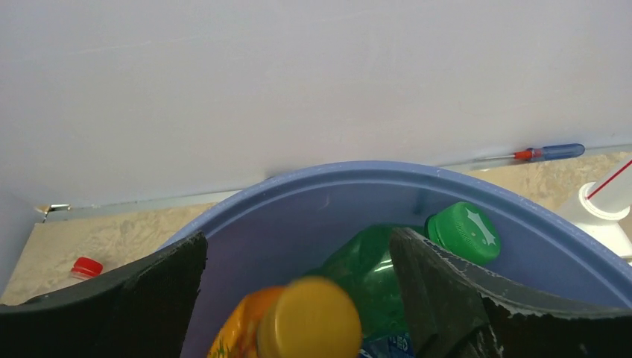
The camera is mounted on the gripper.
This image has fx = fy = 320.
Query: If the green bottle @ (358, 266) tows the red cap @ (89, 268) behind it, which way is the pair heading in the image, left or right?
Result: right
Query: To come at the red cap @ (89, 268) from its side facing the gripper, should you approach it from its left or right, in the camera's view?
Result: right
